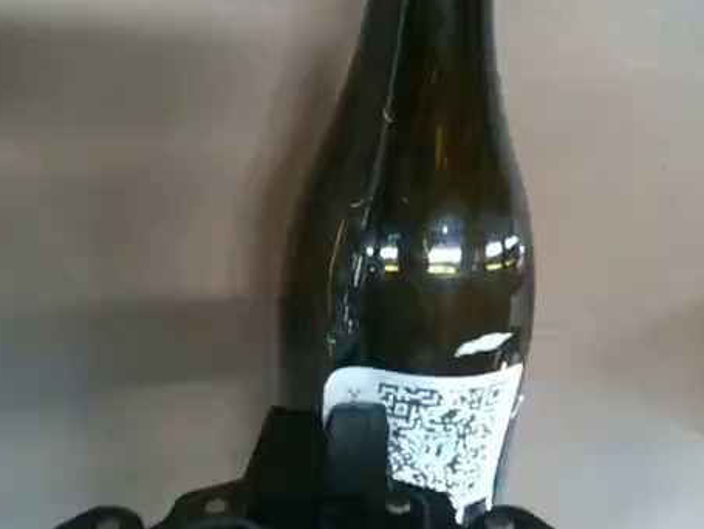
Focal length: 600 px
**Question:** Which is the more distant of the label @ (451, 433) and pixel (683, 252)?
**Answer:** Pixel (683, 252)

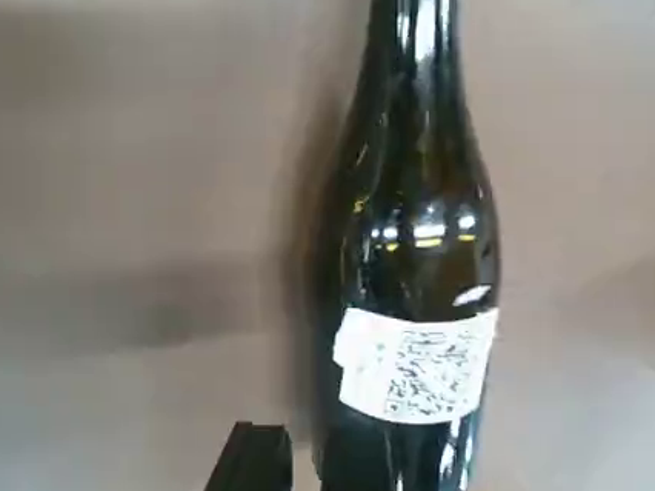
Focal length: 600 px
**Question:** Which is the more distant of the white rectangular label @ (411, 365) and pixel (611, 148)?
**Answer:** Pixel (611, 148)

